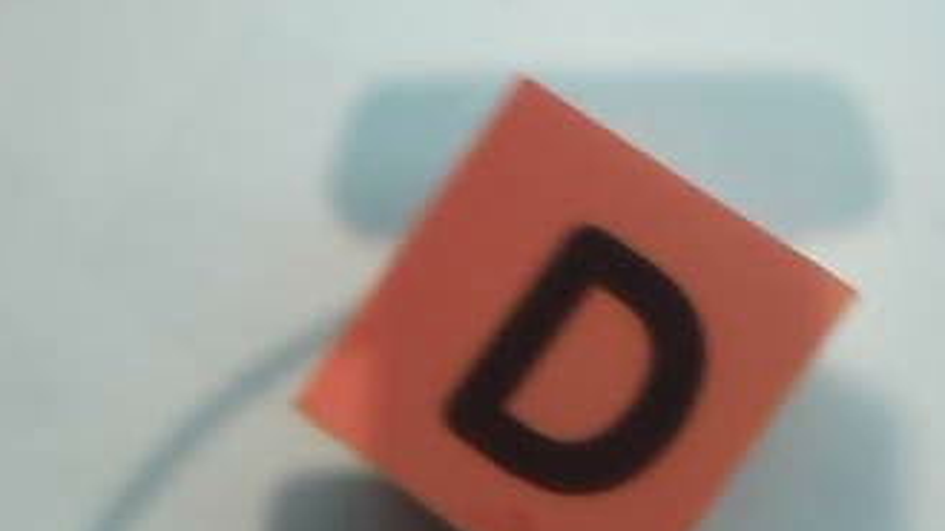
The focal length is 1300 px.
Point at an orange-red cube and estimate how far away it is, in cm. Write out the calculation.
Pixel: (578, 348)
Edge pixels: (455, 523), (689, 182)
Apparent size = √((689 - 455)² + (523 - 182)²) = 414 px
Actual size ≈ 5.1 cm
Depth = focal length × actual size / apparent size = 1300 × 5.1 / 414 = 16.0 cm
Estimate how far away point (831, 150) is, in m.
0.21
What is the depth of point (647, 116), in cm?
21.4
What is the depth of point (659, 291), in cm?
16.0
